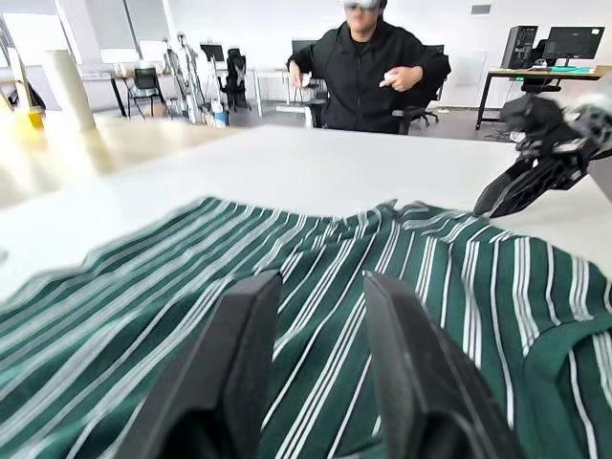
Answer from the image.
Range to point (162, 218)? Around 34.1 centimeters
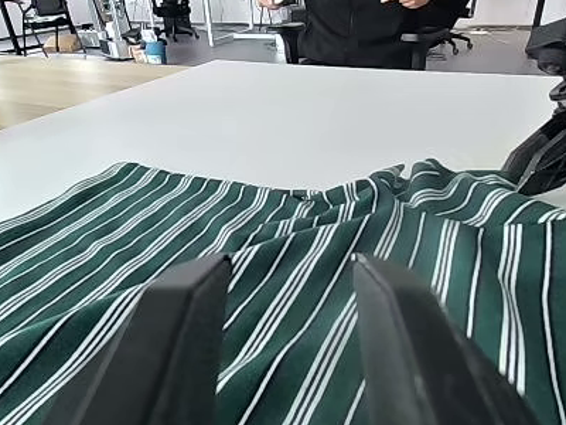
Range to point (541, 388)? Around 16.7 centimeters
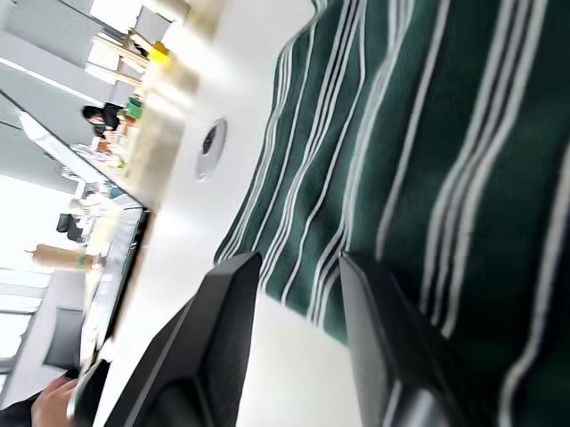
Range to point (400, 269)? Around 8.9 centimeters
